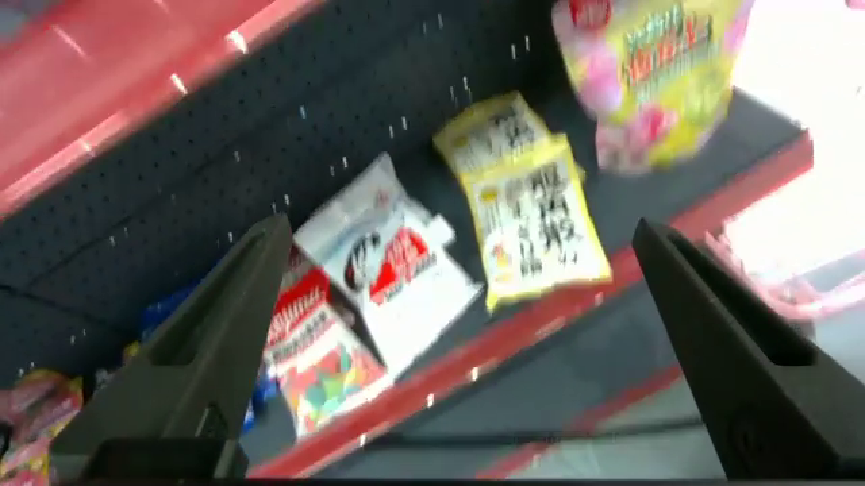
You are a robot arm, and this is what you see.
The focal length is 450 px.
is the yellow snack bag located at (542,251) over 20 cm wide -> no
